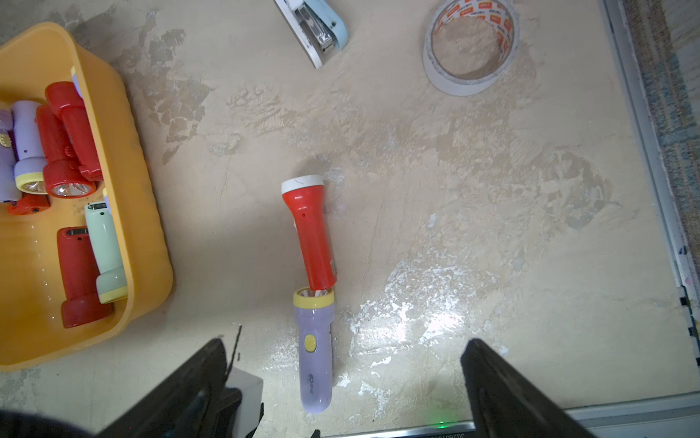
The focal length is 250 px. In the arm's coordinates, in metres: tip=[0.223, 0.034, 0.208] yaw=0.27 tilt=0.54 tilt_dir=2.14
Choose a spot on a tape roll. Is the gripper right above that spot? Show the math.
Tape roll: pixel (506, 17)
Going straight down, the gripper lands at: (377, 272)
Offset right in the image ≈ 0.133 m
Offset up in the image ≈ 0.248 m
Image right, in the arm's axes = (cos(yaw), sin(yaw)) = (cos(0.27), sin(0.27)) = (0.964, 0.267)
Image up, in the arm's axes = (-sin(yaw), cos(yaw)) = (-0.267, 0.964)
Move = offset right · image right + offset up · image up = 0.133 · (0.964, 0.267) + 0.248 · (-0.267, 0.964) = (0.062, 0.275) m
Target = tip + move = (0.223, 0.034) + (0.062, 0.275) = (0.285, 0.309) m
Distance to move = √(0.062² + 0.275²) = 0.282 m
Lined up (within 0.02 m)? 0.282 ≥ 0.02, so no
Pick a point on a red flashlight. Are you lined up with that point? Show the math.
Red flashlight: pixel (302, 190)
Going straight down, the gripper lands at: (377, 272)
Offset right in the image ≈ -0.075 m
Offset up in the image ≈ 0.084 m
Image right, in the arm's axes = (cos(yaw), sin(yaw)) = (cos(0.27), sin(0.27)) = (0.964, 0.267)
Image up, in the arm's axes = (-sin(yaw), cos(yaw)) = (-0.267, 0.964)
Move = offset right · image right + offset up · image up = -0.075 · (0.964, 0.267) + 0.084 · (-0.267, 0.964) = (-0.095, 0.061) m
Target = tip + move = (0.223, 0.034) + (-0.095, 0.061) = (0.128, 0.095) m
Distance to move = √((-0.095)² + 0.061²) = 0.113 m
Lined up (within 0.02 m)? 0.113 ≥ 0.02, so no
